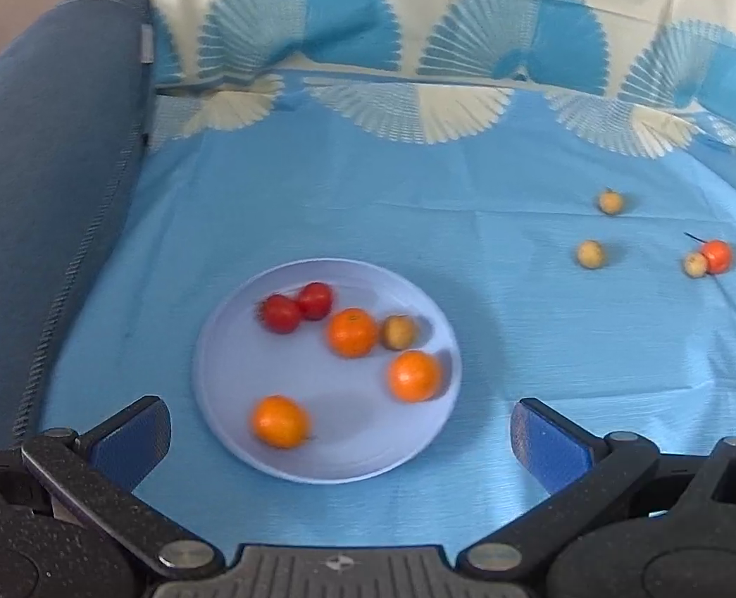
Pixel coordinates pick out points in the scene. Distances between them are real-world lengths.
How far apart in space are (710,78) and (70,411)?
2.926 feet

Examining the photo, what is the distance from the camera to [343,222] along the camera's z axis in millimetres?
507

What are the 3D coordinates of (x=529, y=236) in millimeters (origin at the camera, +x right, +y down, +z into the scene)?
(162, -61, 505)

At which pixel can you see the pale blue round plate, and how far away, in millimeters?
(218, 368), 387 millimeters

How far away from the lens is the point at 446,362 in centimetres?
39.7

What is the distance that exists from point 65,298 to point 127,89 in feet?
0.874

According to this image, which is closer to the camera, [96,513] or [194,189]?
[96,513]

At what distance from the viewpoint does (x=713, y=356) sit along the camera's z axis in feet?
1.354

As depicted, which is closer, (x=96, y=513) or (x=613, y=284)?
(x=96, y=513)

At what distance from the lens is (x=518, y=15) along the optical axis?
0.584 metres

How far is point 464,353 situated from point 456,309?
0.046 metres

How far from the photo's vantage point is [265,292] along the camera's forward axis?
433 millimetres

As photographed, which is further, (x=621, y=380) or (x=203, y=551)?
(x=621, y=380)

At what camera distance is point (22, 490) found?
0.267ft

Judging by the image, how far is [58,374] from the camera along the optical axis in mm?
355

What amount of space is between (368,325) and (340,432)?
85 millimetres

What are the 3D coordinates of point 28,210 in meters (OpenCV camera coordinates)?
(-0.272, -0.069, 0.354)

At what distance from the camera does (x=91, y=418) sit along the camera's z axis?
347mm
